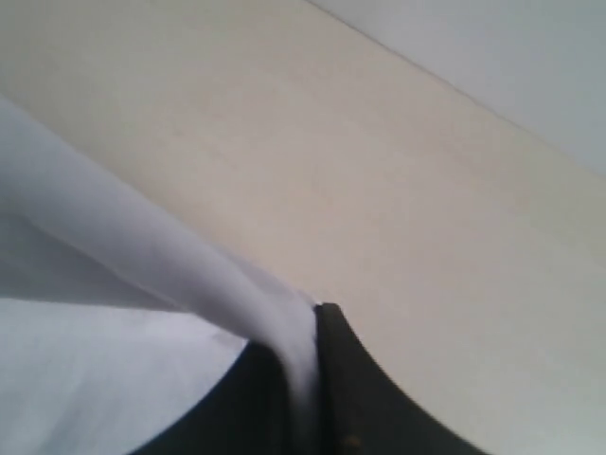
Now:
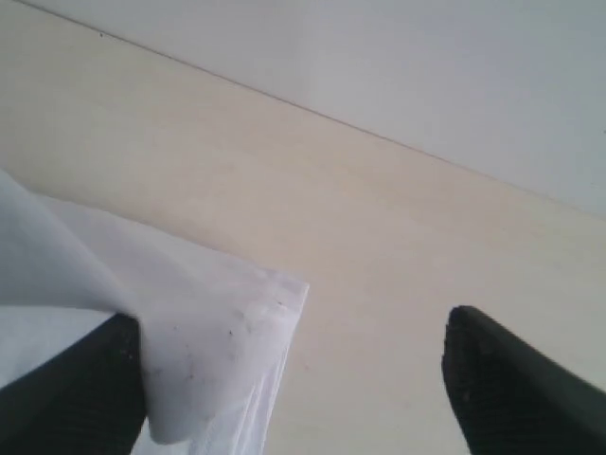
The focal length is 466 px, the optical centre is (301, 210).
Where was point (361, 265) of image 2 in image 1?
[391, 238]
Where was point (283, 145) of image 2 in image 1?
[323, 83]
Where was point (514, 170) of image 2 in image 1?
[587, 156]
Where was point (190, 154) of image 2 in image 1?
[213, 74]
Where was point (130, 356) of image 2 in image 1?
on the gripper
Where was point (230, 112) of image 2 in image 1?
[266, 33]
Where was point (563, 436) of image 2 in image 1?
on the gripper
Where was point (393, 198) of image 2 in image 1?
[440, 167]
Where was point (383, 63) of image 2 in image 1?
out of view
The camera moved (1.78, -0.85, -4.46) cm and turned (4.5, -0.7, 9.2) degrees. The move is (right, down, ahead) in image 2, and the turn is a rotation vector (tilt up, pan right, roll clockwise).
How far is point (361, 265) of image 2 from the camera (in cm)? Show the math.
Same point in image 1: (391, 238)
Lens distortion: small
With the camera's turn undone = (391, 238) rotated by (-4.5, 0.7, -9.2) degrees = (404, 260)
Disparity in x = 404 - 361 = 43 px
Pixels from centre = 404 - 301 = 103 px
Depth = (focal length * move right - pixels from centre * move ahead) / disparity = (466 * 1.78 - 103 * (-4.46)) / 43 = (829.48 - (-459.38)) / 43 = 1288.86 / 43 = 30.0 cm
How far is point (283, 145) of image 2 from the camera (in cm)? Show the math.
Same point in image 1: (323, 83)
Lens distortion: small
With the camera's turn undone = (323, 83) rotated by (-4.5, 0.7, -9.2) degrees = (311, 119)
Disparity in x = 311 - 283 = 28 px
Pixels from centre = 311 - 301 = 10 px
Depth = (focal length * move right - pixels from centre * move ahead) / disparity = (466 * 1.78 - 10 * (-4.46)) / 28 = (829.48 - (-44.6)) / 28 = 874.08 / 28 = 31.2 cm
